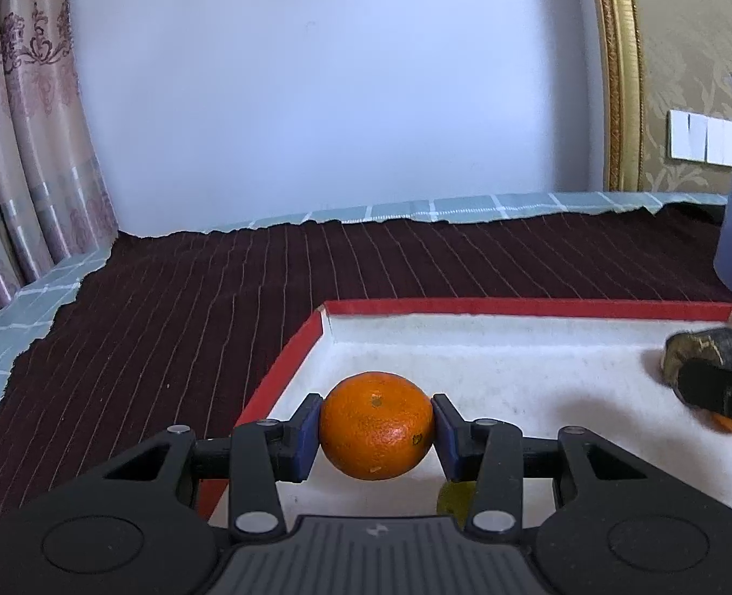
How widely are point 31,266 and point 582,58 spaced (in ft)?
4.140

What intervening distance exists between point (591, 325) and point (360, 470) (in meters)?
0.197

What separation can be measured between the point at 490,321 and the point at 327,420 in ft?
0.528

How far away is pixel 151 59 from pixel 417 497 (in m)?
1.026

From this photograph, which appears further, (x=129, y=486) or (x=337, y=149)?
(x=337, y=149)

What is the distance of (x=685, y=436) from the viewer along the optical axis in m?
0.165

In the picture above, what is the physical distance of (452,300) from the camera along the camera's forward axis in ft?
0.852

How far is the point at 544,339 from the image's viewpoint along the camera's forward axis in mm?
253

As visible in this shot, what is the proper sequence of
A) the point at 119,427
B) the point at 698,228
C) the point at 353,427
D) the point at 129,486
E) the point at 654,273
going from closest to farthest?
the point at 129,486, the point at 353,427, the point at 119,427, the point at 654,273, the point at 698,228

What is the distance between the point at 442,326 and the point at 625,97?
0.585 m

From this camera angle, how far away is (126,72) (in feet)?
2.511

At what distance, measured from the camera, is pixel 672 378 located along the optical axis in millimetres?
196

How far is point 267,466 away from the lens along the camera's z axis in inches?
3.11

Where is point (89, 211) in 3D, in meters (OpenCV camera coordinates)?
(-0.794, -0.250, 0.948)

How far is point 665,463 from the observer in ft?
0.513

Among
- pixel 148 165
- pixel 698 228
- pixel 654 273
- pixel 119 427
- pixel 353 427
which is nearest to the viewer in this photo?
pixel 353 427

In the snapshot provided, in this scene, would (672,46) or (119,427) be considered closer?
(119,427)

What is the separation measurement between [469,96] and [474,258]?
1.534 ft

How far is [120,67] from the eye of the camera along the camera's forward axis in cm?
76.0

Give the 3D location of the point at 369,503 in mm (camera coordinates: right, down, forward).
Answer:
(1, 100, 179)

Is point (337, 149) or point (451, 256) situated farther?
point (337, 149)

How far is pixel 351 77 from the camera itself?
28.05 inches

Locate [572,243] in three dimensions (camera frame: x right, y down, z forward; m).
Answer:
(0.221, -0.059, 0.390)
